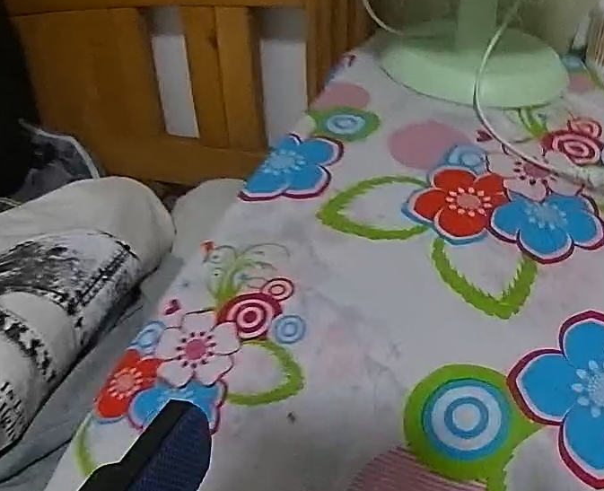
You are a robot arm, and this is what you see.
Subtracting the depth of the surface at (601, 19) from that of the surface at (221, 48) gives 18.8 cm.
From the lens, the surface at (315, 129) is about 39.9 cm away.
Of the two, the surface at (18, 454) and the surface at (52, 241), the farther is the surface at (52, 241).
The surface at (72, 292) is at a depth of 42.4 cm.
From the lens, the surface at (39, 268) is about 43.2 cm away.
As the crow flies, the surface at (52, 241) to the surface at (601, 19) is 55.6 cm.
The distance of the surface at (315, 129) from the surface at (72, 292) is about 23.4 cm.
